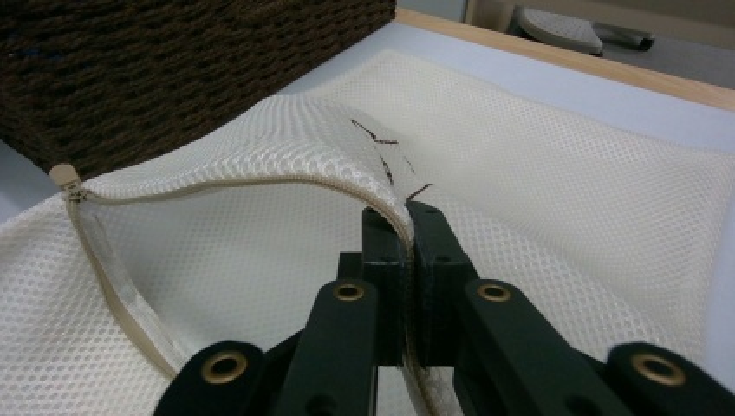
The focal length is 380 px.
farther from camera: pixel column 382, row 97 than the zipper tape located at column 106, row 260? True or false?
True
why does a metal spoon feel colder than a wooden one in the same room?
metal conducts heat away from your hand faster than wood does.
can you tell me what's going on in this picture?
a dark gripper is pinching the zipped edge of a partly open white mesh bag on a table, with a woven item behind it.
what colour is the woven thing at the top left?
dark brown
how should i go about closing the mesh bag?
hold the fabric taut near the end of the zip and pull the slider along gently so the mesh doesn't snag.
